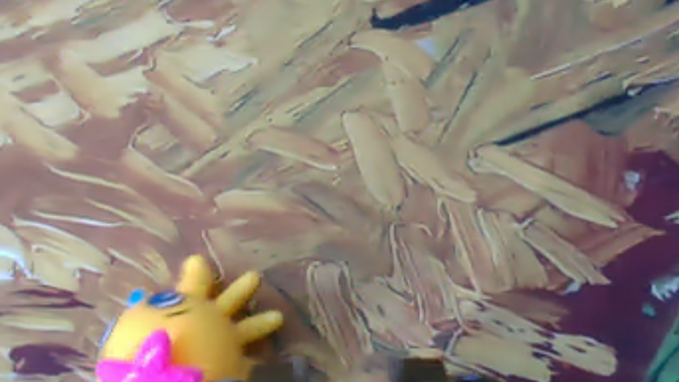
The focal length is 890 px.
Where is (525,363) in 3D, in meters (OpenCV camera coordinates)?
(0.068, 0.062, 0.328)

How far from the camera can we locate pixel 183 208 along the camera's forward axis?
33.8 centimetres

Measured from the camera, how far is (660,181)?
1.047 ft

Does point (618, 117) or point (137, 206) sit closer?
point (618, 117)

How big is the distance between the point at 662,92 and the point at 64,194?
8.83 inches

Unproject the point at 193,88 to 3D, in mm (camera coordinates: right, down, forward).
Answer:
(-55, -39, 335)

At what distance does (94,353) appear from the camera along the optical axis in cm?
34.5

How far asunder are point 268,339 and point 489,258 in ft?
0.284

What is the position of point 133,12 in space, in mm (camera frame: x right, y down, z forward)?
(-78, -67, 336)

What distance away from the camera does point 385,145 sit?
329mm

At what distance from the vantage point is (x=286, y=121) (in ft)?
1.090

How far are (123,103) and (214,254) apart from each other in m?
0.066

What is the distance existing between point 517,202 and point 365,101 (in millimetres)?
67

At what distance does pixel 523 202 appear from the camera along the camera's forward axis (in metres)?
0.324

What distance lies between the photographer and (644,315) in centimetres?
32.2

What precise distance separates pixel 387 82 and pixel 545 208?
7.4cm

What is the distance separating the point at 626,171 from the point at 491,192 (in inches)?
1.92

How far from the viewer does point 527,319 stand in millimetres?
326

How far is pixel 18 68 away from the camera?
0.342 meters
